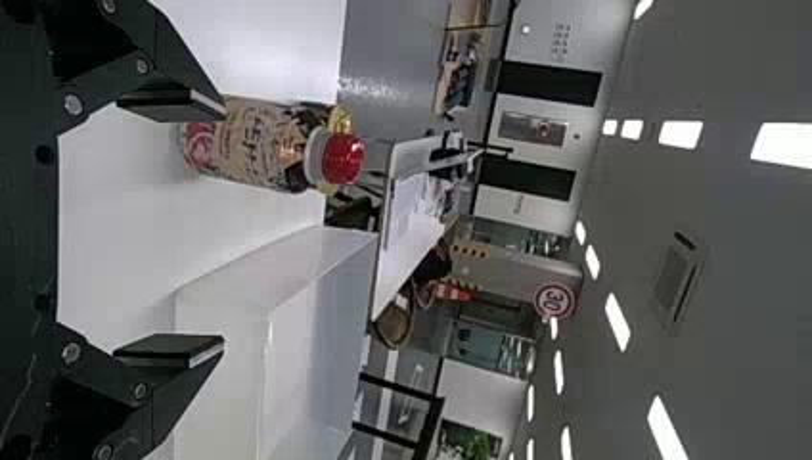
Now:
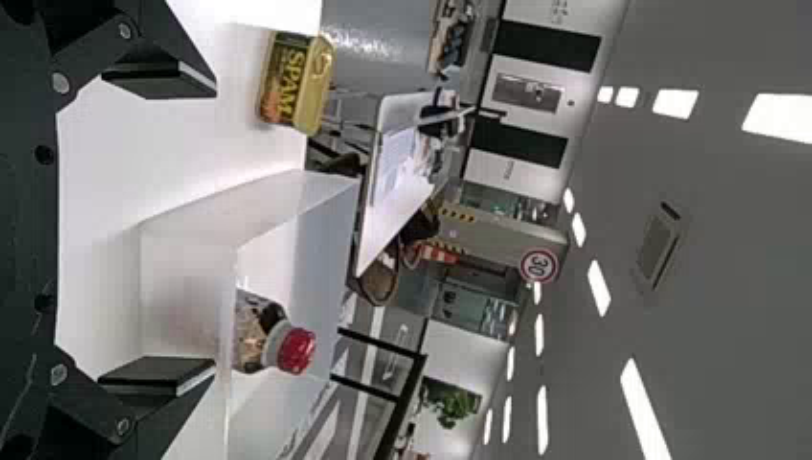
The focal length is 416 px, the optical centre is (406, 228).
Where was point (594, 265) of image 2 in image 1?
[611, 298]
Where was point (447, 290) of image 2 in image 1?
[461, 327]
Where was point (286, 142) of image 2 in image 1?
[307, 204]
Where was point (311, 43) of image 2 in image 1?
[331, 111]
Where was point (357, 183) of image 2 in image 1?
[375, 235]
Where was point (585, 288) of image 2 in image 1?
[602, 322]
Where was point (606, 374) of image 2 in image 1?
[632, 414]
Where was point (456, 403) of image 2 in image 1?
[476, 447]
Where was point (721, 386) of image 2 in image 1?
[756, 425]
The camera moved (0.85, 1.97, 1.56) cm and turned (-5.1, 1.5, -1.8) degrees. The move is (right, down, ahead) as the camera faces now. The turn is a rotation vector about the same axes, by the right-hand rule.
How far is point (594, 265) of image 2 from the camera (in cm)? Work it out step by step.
In image 1: (611, 298)
Lens distortion: small
Without the rotation = (611, 298) rotated by (5.1, -1.5, 1.8) degrees = (594, 266)
Disparity in y = 266 - 265 = 1 px, too small to triangulate
Estimated depth ≈ 586.5 cm
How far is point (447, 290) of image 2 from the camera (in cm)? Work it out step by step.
In image 1: (461, 327)
Lens distortion: small
Without the rotation = (461, 327) rotated by (5.1, -1.5, 1.8) degrees = (447, 290)
Disparity in x = 447 - 447 = 0 px, too small to triangulate
Estimated depth ≈ 1092.9 cm
